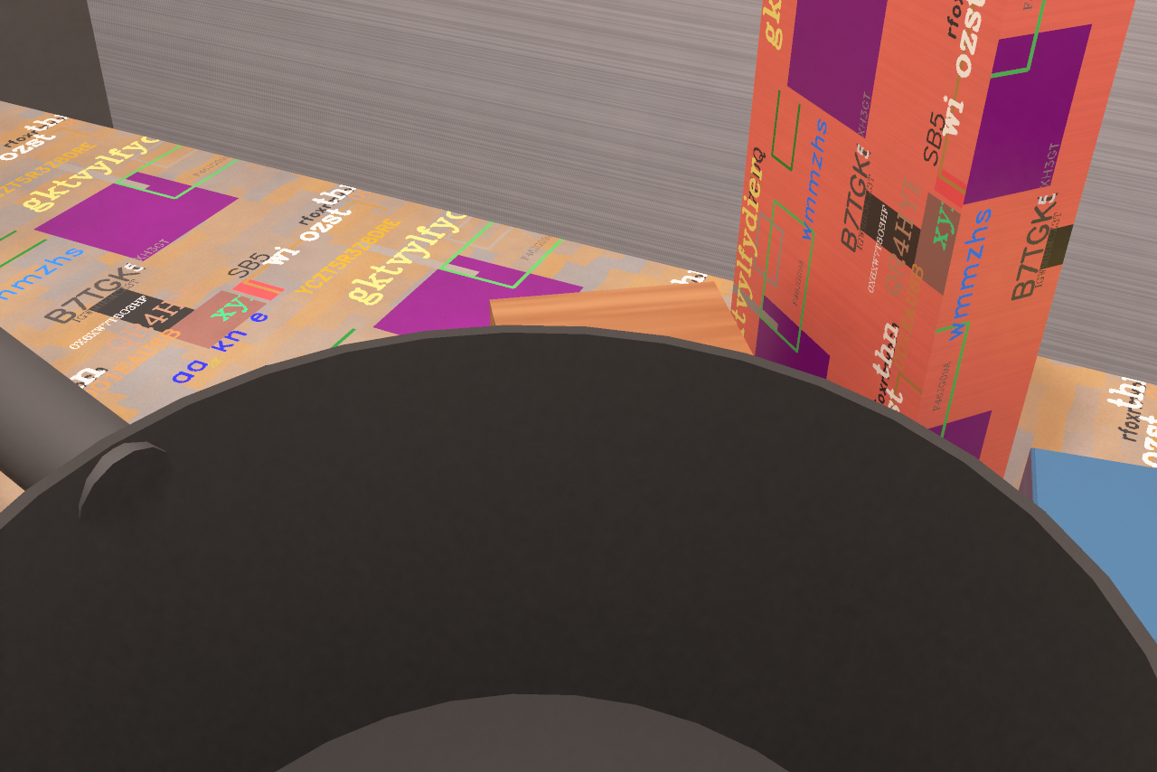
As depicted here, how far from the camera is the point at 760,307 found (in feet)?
1.299

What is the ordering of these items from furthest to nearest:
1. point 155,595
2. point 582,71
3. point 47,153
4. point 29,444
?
1. point 582,71
2. point 47,153
3. point 155,595
4. point 29,444

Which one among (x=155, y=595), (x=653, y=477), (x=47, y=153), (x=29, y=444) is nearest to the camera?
(x=29, y=444)

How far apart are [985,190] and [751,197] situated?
0.324 ft

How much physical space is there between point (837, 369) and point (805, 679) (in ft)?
0.336

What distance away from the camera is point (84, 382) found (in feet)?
1.469

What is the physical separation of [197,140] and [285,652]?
2.103ft

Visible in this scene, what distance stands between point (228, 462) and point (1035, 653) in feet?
0.527

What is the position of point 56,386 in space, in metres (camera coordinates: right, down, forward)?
(-0.102, 0.000, 0.246)

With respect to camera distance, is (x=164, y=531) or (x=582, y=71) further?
(x=582, y=71)

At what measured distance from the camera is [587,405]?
0.916 feet

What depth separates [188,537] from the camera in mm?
259

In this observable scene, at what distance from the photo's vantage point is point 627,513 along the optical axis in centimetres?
29.4

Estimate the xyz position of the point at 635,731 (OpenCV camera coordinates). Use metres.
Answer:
(0.015, 0.088, 0.322)

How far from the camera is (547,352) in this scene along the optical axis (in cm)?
27.2

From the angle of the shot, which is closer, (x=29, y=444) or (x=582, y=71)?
(x=29, y=444)

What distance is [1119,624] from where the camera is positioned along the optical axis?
204 millimetres

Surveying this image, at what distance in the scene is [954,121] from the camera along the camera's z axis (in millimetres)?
293

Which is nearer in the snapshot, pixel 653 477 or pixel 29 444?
pixel 29 444

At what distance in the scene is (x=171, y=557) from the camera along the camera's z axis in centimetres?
25.8

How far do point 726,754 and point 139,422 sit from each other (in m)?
0.166

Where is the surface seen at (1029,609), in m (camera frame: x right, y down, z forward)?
(0.082, 0.041, 0.229)

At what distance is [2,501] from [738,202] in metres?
0.434
